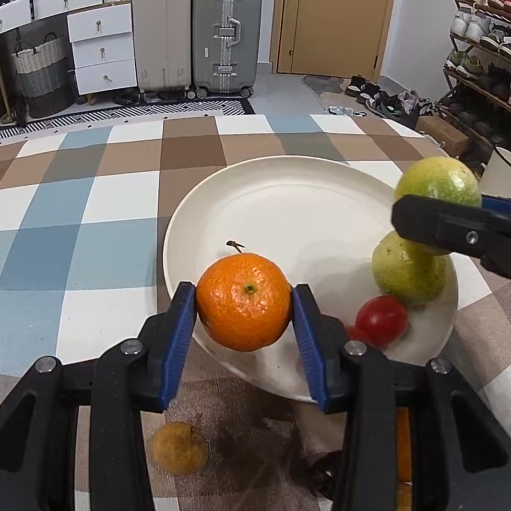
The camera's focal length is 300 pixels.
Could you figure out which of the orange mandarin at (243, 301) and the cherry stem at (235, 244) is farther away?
cherry stem
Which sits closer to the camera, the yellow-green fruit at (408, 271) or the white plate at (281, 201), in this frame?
yellow-green fruit
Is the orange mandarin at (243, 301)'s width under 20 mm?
No
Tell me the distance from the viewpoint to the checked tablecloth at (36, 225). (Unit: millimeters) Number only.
222
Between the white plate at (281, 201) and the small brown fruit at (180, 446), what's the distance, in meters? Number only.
0.204
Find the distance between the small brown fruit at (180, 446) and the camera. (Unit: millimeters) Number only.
99
